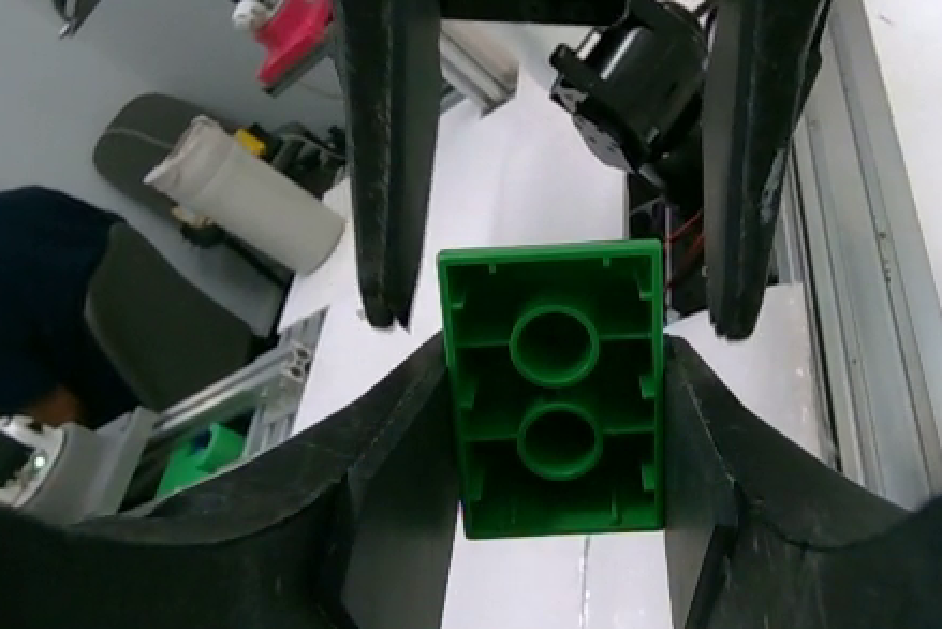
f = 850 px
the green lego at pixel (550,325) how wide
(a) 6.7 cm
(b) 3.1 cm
(b) 3.1 cm
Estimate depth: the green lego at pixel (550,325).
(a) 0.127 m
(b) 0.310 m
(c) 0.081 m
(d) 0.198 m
(a) 0.127 m
